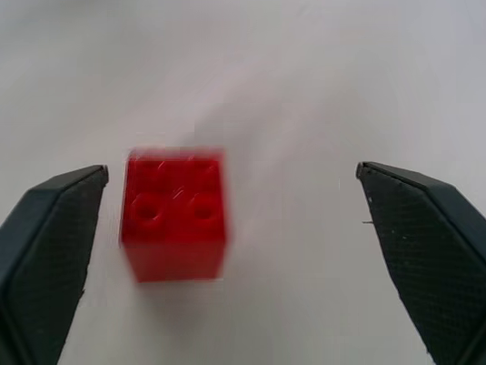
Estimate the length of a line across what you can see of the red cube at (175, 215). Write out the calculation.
Physical size ~ 3.0 cm
Opposite edges: (121, 216), (225, 215)
Size in pixels = sqrt((225 - 121)**2 + (216 - 215)**2) = 104 px
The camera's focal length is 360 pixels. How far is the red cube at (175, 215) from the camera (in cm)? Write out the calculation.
Depth = focal length * physical size / size in pixels = 360 * 3.0 / 104 = 10.4 cm
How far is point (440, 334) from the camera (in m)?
0.07
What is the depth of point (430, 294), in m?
0.07
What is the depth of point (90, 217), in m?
0.09
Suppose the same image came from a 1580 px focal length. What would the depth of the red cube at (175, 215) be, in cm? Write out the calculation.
Depth = focal length * physical size / size in pixels = 1580 * 3.0 / 104 = 45.6 cm
